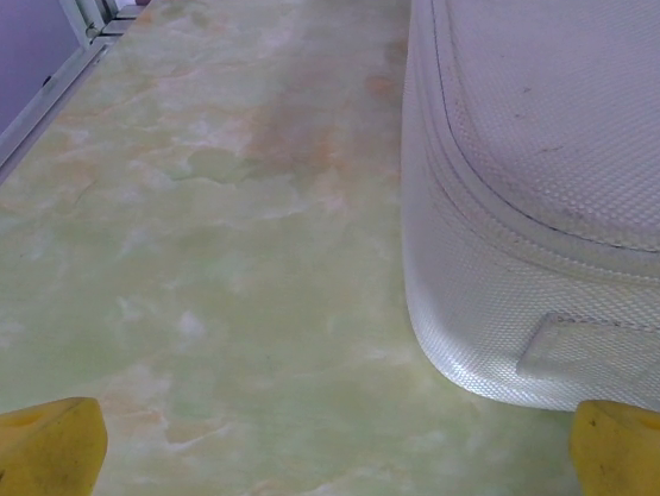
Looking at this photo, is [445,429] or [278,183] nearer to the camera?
[445,429]

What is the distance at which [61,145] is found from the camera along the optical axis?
276mm

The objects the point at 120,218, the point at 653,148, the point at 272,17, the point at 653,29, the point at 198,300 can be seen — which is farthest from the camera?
the point at 272,17

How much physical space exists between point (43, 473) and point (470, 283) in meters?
0.10

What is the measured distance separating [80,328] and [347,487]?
4.92 inches

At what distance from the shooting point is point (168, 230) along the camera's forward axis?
0.739 ft

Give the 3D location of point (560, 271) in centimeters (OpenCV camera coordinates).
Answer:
(5.0, 0.5, 10.1)

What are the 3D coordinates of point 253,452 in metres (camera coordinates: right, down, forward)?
(-0.025, 0.068, 0.156)

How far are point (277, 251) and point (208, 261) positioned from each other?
31 millimetres

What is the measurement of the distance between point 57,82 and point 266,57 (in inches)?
6.94

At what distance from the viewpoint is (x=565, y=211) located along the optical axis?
3.78 inches

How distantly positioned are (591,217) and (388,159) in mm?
160

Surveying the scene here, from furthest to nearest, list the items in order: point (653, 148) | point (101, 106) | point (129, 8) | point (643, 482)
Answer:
point (129, 8)
point (101, 106)
point (653, 148)
point (643, 482)

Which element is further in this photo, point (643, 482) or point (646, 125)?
point (646, 125)

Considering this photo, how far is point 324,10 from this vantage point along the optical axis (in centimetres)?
37.0

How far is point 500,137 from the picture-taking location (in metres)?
0.11

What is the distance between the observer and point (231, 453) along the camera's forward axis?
0.16 m

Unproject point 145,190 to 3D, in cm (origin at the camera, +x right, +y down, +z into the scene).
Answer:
(-9.7, -3.0, 24.4)

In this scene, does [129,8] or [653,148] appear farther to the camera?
[129,8]

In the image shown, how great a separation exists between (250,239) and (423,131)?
0.374 feet

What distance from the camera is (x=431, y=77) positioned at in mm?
130

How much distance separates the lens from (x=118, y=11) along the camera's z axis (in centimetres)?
43.2

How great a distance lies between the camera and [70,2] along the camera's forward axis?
400 mm
